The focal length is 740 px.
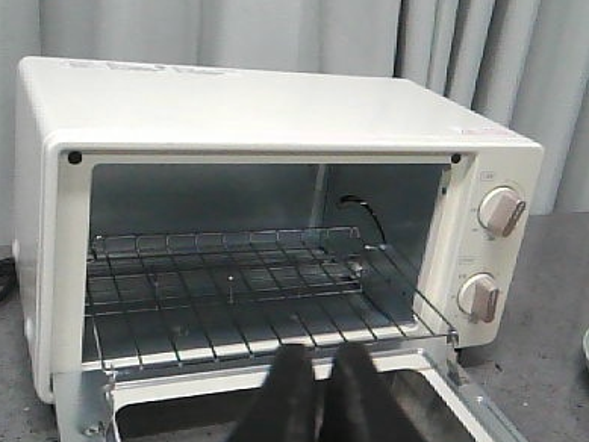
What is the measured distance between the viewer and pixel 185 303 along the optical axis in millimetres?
596

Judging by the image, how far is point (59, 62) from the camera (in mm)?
572

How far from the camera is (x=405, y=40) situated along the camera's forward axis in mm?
821

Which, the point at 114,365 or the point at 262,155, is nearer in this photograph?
the point at 262,155

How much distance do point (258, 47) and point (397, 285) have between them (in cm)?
28.8

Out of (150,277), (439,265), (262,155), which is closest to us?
(262,155)

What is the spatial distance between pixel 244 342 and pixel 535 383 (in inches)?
10.05

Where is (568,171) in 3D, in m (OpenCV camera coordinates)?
(0.377, -0.068, 1.013)

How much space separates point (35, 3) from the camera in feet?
2.15

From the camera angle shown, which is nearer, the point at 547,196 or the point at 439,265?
the point at 439,265

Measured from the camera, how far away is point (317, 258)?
0.71 metres

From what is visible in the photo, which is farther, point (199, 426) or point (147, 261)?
point (147, 261)

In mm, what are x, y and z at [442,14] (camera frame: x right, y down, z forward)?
(167, -232, 824)

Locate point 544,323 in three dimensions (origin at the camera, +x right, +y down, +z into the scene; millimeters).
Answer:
(243, 99, 724)

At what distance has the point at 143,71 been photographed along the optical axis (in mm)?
586

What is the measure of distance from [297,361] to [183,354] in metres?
0.43

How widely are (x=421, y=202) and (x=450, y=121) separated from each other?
68 millimetres

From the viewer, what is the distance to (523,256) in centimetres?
86.7

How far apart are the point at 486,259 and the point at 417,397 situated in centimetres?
11.7

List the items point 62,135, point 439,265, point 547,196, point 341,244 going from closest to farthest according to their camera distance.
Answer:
point 62,135 → point 439,265 → point 341,244 → point 547,196

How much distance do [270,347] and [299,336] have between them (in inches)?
1.18

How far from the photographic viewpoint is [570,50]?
92.1 cm

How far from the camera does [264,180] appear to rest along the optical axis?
2.324ft
